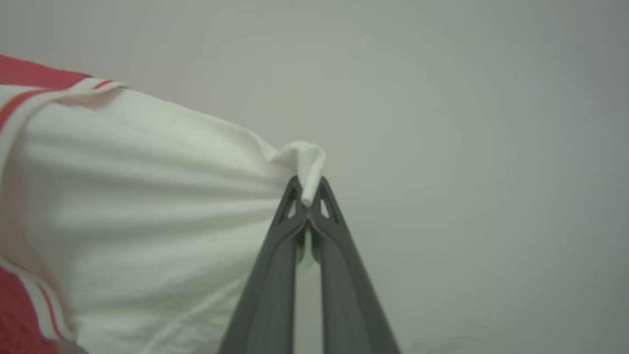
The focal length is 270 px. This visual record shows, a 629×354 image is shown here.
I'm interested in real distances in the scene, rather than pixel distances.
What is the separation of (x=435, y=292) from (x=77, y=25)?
435 mm

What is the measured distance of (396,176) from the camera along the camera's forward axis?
10.41 inches

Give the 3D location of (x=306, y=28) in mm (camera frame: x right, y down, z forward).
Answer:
(-7, -124, 218)

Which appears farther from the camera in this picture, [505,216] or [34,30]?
[505,216]

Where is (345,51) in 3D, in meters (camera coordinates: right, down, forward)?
(0.026, -0.107, 0.227)

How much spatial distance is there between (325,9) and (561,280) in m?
0.413

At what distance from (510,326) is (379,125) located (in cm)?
32.0

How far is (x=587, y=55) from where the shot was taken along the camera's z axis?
25.8 centimetres

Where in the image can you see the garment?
[137,209]

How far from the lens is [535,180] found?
0.923 feet

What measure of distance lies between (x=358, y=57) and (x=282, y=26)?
0.069m

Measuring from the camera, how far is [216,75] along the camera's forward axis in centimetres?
22.2

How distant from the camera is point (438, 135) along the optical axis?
10.08 inches

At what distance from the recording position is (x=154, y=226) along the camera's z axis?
148 mm

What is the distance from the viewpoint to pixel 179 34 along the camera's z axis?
21.0cm

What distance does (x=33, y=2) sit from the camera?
191 mm

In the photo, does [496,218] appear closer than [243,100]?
No

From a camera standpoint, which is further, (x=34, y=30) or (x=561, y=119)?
(x=561, y=119)
